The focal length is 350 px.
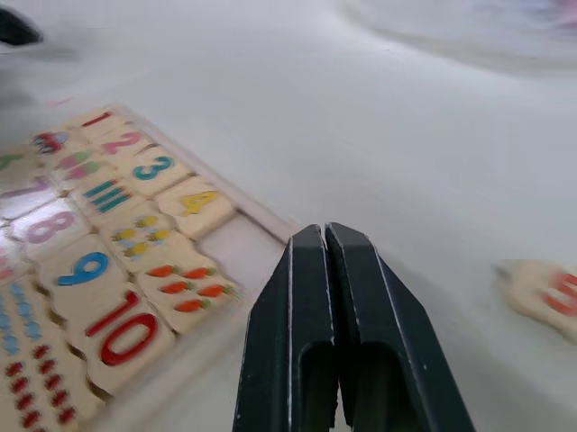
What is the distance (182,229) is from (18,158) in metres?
0.127

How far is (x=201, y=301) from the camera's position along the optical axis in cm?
13.5

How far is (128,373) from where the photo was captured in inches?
4.61

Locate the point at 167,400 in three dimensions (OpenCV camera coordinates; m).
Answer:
(-0.040, 0.060, 0.113)

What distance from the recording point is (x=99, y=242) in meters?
0.157

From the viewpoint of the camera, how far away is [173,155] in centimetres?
20.1

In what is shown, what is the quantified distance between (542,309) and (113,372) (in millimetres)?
152

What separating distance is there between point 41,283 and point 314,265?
129mm

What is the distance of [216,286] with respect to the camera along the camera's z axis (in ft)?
0.456

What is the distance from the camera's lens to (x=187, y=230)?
6.30 inches

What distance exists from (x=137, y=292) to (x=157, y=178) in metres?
0.069

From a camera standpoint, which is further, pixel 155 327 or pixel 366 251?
pixel 155 327

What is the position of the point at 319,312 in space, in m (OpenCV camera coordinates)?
(0.005, 0.018, 0.063)

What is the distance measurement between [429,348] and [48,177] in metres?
0.207

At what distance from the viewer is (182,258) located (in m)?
0.149

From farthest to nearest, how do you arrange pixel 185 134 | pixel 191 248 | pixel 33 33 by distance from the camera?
pixel 33 33, pixel 185 134, pixel 191 248

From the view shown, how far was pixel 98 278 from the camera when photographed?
143mm

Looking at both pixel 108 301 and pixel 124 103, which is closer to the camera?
pixel 108 301

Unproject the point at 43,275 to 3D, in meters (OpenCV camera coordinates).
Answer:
(-0.102, 0.026, 0.146)

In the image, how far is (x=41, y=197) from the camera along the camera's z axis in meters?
0.179

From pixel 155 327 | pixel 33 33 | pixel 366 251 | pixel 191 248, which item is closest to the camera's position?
pixel 366 251

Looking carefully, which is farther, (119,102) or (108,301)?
(119,102)

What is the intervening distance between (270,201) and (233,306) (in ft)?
0.195
